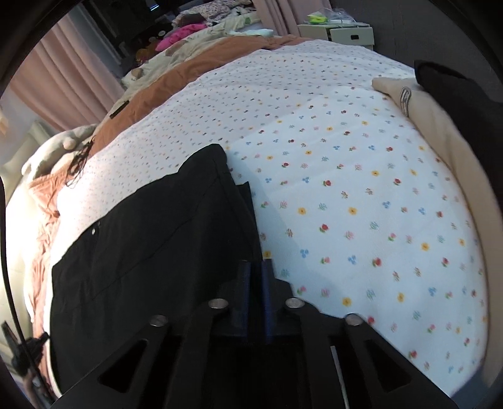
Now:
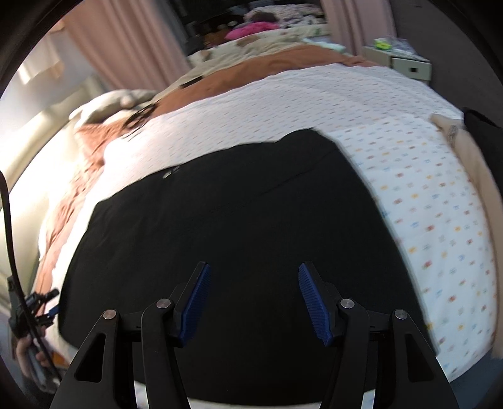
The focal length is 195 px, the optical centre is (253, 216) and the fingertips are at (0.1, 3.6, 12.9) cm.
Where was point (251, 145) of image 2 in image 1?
[152, 184]
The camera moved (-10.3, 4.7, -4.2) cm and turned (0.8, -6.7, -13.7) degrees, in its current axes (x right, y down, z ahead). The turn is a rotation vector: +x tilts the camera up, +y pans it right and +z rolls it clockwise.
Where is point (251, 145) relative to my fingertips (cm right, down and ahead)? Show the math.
In image 1: (152, 184)
Lens distortion: too large to triangulate
Depth ≈ 32.9 cm
Right of the camera ≈ -0.4 cm
Down from the camera ≈ -12.6 cm
Offset = (right, down, depth) - fingertips = (-0.4, -12.6, 32.9) - (0.1, 3.6, 12.9) = (-0.5, -16.2, 20.0) cm
Between the fingers? no
